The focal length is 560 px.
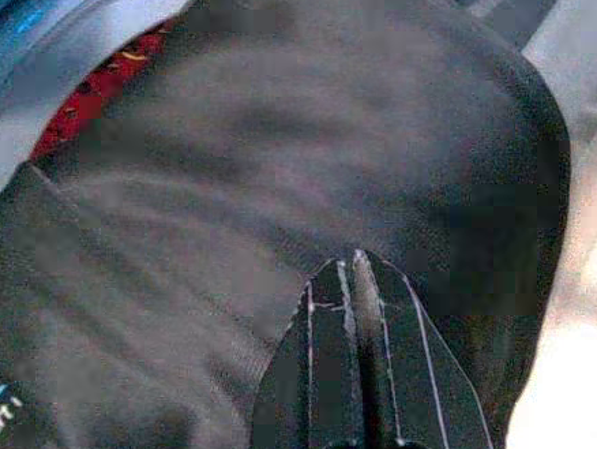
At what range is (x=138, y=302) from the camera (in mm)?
119

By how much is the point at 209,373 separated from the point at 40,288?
0.045m

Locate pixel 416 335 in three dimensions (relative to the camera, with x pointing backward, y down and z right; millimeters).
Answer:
(-82, 16, 17)

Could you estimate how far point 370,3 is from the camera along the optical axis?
140 millimetres

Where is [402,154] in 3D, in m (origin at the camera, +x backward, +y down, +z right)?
(-0.130, -0.016, 0.024)

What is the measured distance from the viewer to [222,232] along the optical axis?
12.3 centimetres

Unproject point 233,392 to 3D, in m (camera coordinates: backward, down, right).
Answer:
(-0.110, 0.033, -0.013)

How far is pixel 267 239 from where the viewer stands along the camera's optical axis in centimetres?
12.2

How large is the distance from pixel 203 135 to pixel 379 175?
1.72 inches

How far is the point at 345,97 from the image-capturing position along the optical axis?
0.135 m

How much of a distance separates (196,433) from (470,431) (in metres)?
0.059

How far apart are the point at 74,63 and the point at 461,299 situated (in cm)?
33.3

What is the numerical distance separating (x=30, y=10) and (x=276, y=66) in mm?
274

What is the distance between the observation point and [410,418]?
0.070 metres

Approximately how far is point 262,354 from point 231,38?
0.082m

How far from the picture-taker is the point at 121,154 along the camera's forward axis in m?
0.135

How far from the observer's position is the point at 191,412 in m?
0.110

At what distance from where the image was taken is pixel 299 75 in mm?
137
